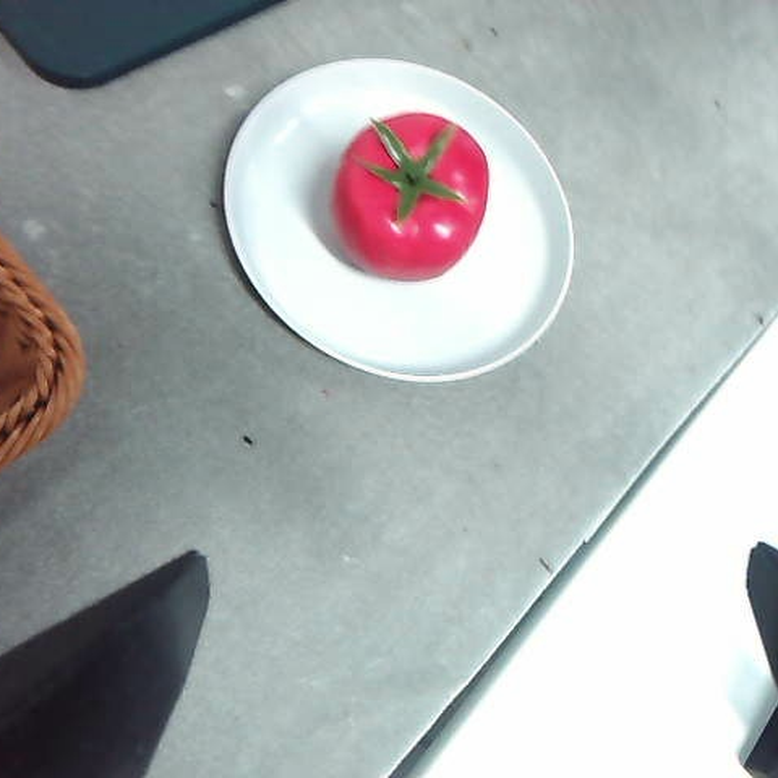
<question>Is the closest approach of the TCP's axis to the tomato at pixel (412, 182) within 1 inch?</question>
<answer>No</answer>
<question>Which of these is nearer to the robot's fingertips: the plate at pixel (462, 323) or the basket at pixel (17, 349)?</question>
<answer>The basket</answer>
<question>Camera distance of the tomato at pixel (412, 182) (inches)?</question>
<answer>Approximately 13 inches</answer>
